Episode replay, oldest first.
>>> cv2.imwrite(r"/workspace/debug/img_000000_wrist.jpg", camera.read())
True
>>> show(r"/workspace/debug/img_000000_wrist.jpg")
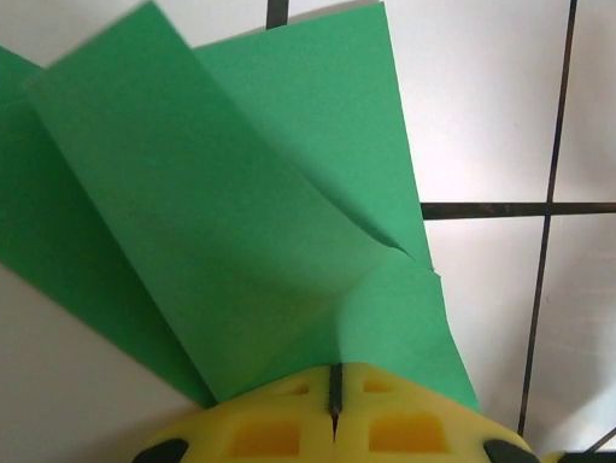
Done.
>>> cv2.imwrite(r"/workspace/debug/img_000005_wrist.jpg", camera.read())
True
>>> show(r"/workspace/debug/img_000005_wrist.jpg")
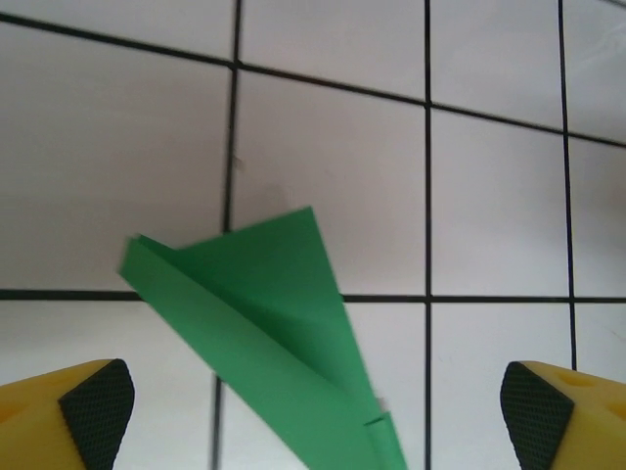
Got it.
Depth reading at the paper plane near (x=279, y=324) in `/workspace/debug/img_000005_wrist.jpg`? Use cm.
~15.8 cm
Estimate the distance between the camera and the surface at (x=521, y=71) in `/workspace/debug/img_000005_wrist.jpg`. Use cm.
~22.6 cm
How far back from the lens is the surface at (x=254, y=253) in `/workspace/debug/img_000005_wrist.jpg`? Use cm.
~15.7 cm
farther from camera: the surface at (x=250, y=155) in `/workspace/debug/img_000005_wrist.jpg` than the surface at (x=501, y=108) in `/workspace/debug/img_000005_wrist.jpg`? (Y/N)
N
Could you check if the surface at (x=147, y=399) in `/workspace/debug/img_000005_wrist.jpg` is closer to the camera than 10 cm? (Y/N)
N
